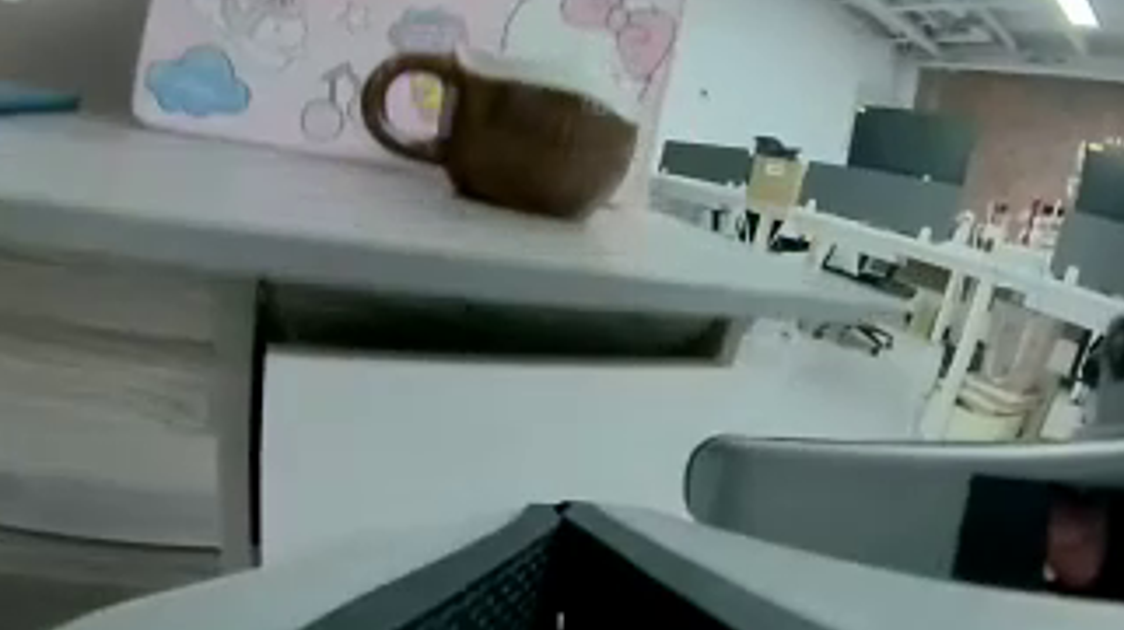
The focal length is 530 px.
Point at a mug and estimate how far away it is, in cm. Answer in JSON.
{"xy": [526, 141], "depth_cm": 22.4}
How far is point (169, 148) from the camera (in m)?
0.193
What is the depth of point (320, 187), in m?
0.184
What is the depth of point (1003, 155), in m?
4.007
